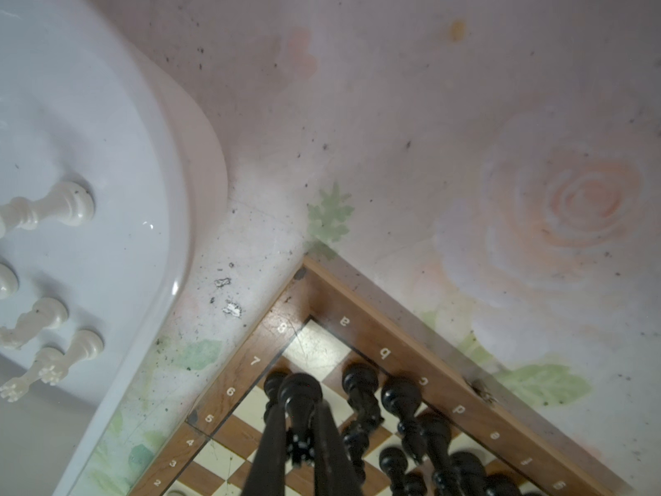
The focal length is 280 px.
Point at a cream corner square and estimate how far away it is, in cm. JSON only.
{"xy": [314, 343], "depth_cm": 13.9}
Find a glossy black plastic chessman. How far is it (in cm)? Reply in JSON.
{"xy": [299, 400], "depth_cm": 10.2}
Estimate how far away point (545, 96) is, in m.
0.108
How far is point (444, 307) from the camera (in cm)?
14.1
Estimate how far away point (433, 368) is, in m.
0.138
